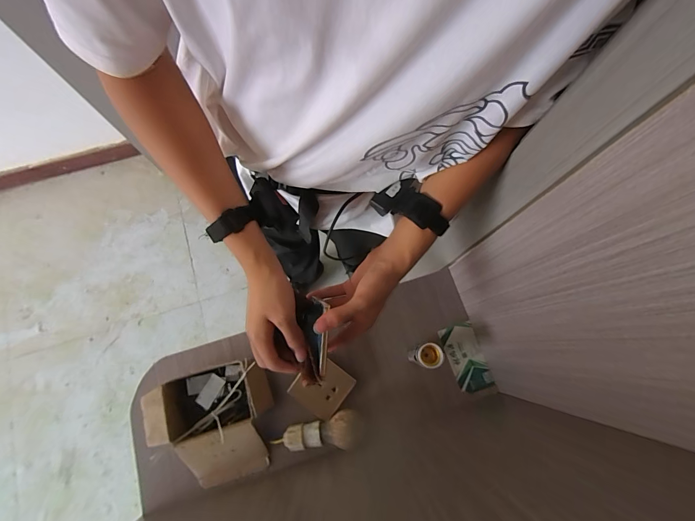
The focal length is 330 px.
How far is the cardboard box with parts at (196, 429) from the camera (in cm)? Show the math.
Edge pixels: (139, 402), (273, 402)
True size ≈ 22.3 cm
Size in the image = 273 - 139 = 134 px
Distance = focal length · true size / size in the image = 330 · 22.3 / 134 = 54.9 cm
